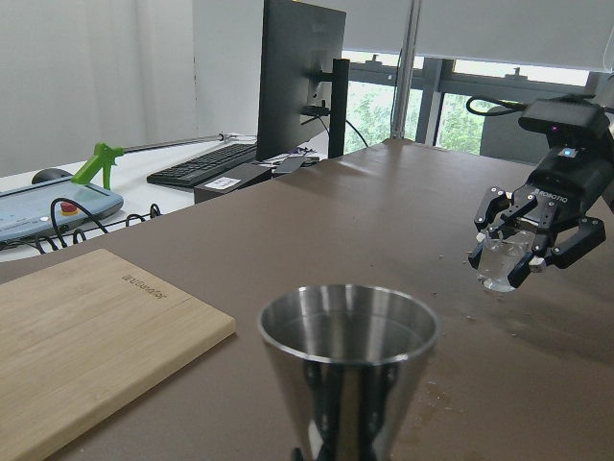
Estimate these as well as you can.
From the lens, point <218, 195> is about 0.952 meters away.
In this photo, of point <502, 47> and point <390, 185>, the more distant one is point <502, 47>.
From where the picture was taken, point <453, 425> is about 0.370 meters away.
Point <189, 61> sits 2.231 meters from the camera.
